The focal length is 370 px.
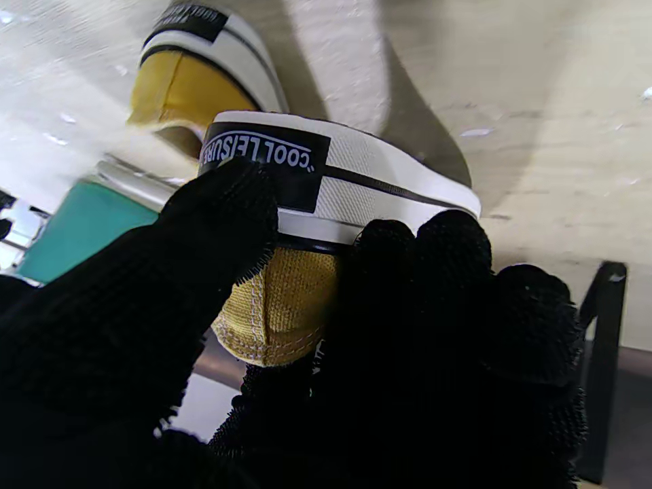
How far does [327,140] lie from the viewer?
124 millimetres

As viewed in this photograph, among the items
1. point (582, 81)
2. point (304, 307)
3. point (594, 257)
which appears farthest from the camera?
point (594, 257)

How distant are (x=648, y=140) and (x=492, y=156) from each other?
0.067 metres

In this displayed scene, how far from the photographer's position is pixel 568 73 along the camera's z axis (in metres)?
0.152

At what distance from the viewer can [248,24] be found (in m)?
0.180

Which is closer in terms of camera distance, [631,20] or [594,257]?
[631,20]

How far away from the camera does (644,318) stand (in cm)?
34.1

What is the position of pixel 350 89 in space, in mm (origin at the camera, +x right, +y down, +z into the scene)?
(13, -82, 201)

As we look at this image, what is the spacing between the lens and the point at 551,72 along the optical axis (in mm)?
154

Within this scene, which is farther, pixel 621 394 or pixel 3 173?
pixel 3 173

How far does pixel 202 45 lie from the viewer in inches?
6.47

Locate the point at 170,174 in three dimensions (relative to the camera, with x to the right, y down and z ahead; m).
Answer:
(-0.172, -0.076, 0.407)

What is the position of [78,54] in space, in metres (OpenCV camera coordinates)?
(-0.166, -0.127, 0.248)

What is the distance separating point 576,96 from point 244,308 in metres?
0.161

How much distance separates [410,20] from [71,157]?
1.496ft

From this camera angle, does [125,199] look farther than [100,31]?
Yes

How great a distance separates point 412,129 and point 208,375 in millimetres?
671

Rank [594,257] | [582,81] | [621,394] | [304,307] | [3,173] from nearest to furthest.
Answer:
[304,307], [582,81], [594,257], [621,394], [3,173]

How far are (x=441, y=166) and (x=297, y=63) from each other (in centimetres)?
10.7

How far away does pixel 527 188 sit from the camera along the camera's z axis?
229 mm

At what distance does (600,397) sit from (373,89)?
23.6 centimetres

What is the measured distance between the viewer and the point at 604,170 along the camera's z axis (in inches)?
7.67

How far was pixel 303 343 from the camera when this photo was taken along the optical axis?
0.391 ft
